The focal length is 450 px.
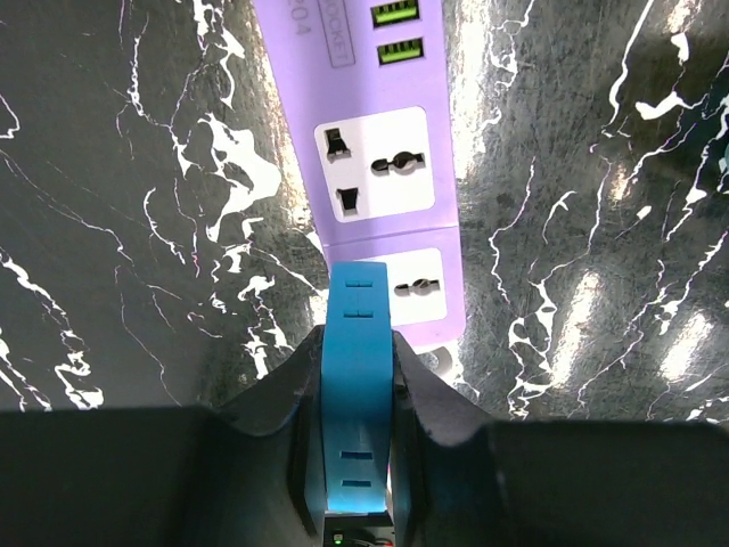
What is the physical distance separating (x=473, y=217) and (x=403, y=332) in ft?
0.199

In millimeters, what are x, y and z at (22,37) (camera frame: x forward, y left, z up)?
(147, 115, 80)

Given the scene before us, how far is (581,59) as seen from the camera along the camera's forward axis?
0.507 feet

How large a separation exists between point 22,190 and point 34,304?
71mm

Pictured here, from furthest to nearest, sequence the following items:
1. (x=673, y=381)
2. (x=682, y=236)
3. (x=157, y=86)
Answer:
(x=673, y=381), (x=682, y=236), (x=157, y=86)

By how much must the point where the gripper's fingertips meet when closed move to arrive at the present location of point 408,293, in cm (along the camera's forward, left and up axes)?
(1.9, -1.8, 1.3)

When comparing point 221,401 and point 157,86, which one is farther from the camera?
point 221,401

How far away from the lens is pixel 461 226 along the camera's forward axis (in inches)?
7.84

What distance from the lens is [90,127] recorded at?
0.548 feet

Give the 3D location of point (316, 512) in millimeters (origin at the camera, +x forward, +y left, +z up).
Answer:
(87, 10, -46)

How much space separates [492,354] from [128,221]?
201 millimetres

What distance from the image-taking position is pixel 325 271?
21.5 centimetres

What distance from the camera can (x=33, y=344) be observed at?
246mm

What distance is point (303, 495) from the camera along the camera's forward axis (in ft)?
0.217

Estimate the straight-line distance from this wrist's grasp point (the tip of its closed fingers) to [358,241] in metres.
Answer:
0.032

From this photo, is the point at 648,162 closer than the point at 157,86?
No

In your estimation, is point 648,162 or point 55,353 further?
point 55,353

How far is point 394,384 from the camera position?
98 millimetres

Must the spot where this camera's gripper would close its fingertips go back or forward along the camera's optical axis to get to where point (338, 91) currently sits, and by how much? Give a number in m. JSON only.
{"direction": "back", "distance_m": 0.026}

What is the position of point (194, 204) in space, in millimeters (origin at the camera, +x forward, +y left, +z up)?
(190, 74, 31)

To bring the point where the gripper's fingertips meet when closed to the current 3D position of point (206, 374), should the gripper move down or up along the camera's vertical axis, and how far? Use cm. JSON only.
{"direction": "down", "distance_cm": 3.9}

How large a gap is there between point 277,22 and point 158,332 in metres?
0.182

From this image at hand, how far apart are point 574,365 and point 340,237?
0.611 ft

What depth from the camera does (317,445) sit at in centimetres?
8.6

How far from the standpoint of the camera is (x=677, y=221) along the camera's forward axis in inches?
7.84

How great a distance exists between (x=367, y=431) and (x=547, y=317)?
170mm

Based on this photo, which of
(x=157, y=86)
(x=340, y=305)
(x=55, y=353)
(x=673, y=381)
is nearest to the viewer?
(x=340, y=305)
